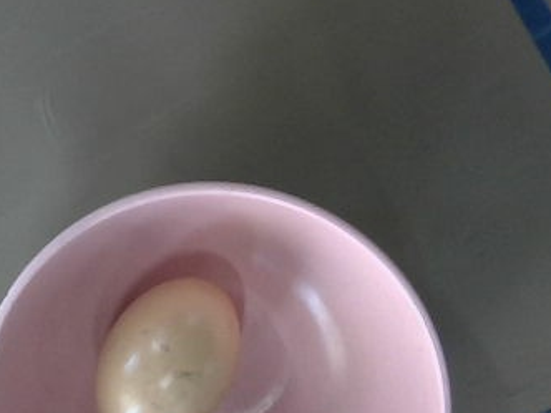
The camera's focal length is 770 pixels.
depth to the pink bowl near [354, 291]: 24 centimeters.
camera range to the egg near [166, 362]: 24 centimeters.
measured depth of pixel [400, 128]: 27 centimeters.
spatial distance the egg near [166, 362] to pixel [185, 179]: 6 centimeters.
